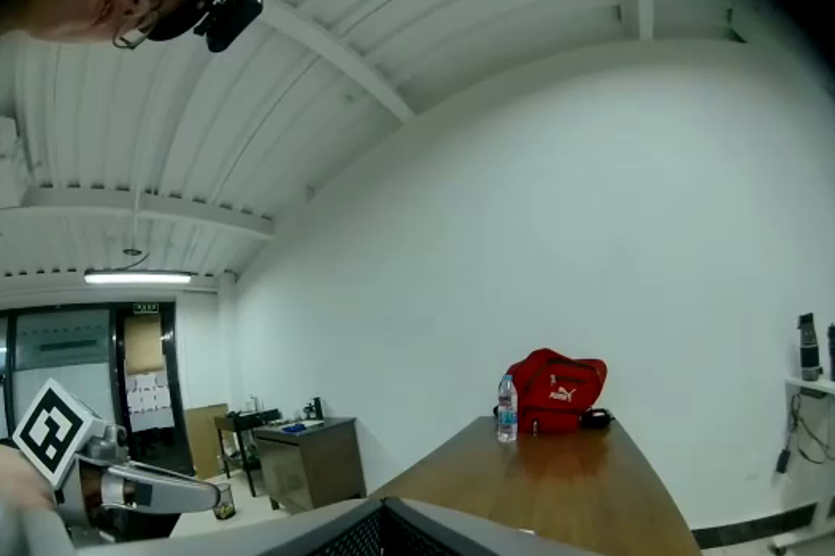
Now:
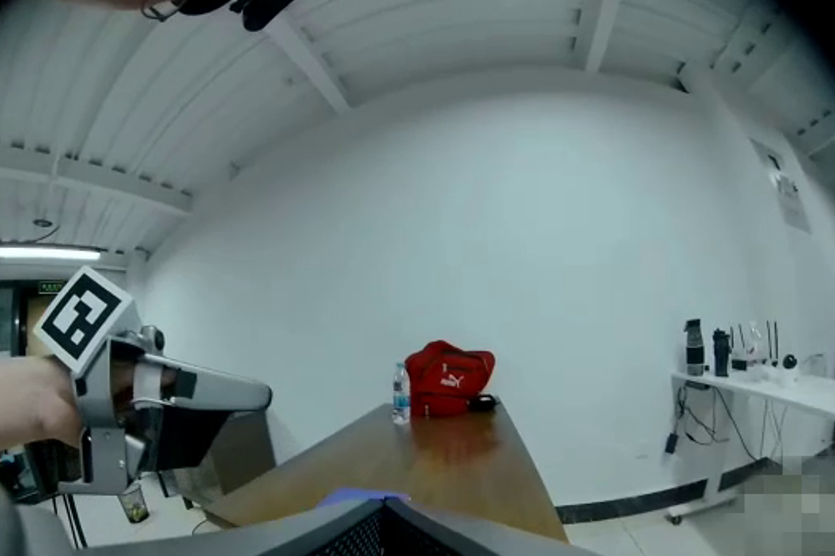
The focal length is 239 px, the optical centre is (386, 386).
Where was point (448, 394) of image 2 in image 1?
[558, 409]
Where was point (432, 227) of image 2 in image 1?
[523, 226]
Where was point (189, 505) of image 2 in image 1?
[275, 507]
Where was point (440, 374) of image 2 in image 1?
[549, 386]
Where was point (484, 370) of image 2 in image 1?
[598, 382]
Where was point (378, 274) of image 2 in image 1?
[469, 280]
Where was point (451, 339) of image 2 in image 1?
[556, 346]
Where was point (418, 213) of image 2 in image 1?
[505, 212]
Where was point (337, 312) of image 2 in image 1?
[428, 322]
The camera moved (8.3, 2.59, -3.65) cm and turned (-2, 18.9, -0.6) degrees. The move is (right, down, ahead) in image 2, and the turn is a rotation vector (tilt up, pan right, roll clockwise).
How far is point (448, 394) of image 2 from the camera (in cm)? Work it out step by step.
Same point in image 1: (558, 409)
Lens distortion: too large to triangulate
Depth ≈ 87.8 cm
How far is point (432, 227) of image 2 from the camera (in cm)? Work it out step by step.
Same point in image 1: (523, 226)
Lens distortion: too large to triangulate
Depth ≈ 104.1 cm
